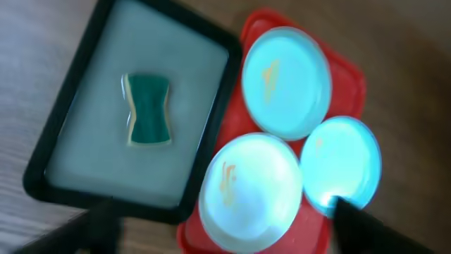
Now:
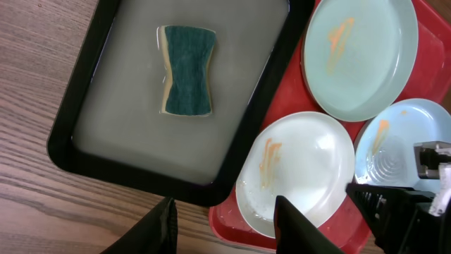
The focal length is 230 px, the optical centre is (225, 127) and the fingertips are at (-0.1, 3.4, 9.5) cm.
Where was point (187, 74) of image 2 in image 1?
[148, 111]
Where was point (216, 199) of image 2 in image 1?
[181, 217]
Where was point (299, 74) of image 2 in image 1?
[242, 105]
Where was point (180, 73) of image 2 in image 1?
[142, 110]
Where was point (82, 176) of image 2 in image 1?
[55, 205]
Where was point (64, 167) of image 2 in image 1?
[39, 197]
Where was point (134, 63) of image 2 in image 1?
[102, 106]
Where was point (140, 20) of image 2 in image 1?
[107, 71]
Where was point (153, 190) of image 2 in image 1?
[123, 215]
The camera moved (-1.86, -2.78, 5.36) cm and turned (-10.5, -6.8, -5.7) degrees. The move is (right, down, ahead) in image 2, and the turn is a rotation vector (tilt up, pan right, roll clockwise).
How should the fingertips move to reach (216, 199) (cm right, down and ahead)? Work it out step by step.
In image 1: (181, 217)
Lens distortion: small
With the camera's turn undone = (181, 217) rotated by (10.5, 6.8, 5.7) degrees = (204, 167)
Parallax in y = 167 - 199 = -32 px
Pixels from centre = 167 - 127 = 40 px
Depth = (focal length * move down - pixels from centre * move ahead) / parallax = (230 * (-2.78) - 40 * 5.36) / (-32) = (-639.4 - 214.4) / (-32) = -853.8 / (-32) = 26.7 cm
Right of the camera = (x - centre x) * depth / focal length = (216 - 225) * 26.7 / 230 = -1.0 cm
Down from the camera = (y - centre y) * depth / focal length = (199 - 127) * 26.7 / 230 = 8.4 cm
Offset = (right, down, depth) - fingertips = (-1.0, 8.4, 26.7) - (-0.1, 3.4, 9.5) = (-0.9, 5.0, 17.2) cm
If I closed now, would that point be between the fingertips? no
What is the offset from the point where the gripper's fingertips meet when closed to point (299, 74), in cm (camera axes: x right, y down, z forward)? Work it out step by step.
In image 1: (242, 105)
Lens distortion: small
With the camera's turn undone = (242, 105) rotated by (10.5, 6.8, 5.7) degrees = (275, 64)
Parallax in x = 275 - 299 = -24 px
Pixels from centre = 275 - 225 = 50 px
Depth = (focal length * move right - pixels from centre * move ahead) / parallax = (230 * (-1.86) - 50 * 5.36) / (-24) = (-427.8 - 268) / (-24) = -695.8 / (-24) = 29.0 cm
Right of the camera = (x - centre x) * depth / focal length = (299 - 225) * 29.0 / 230 = 9.3 cm
Down from the camera = (y - centre y) * depth / focal length = (74 - 127) * 29.0 / 230 = -6.7 cm
Offset = (right, down, depth) - fingertips = (9.3, -6.7, 29.0) - (-0.1, 3.4, 9.5) = (9.4, -10.1, 19.5) cm
If I closed now, would that point be between the fingertips? no
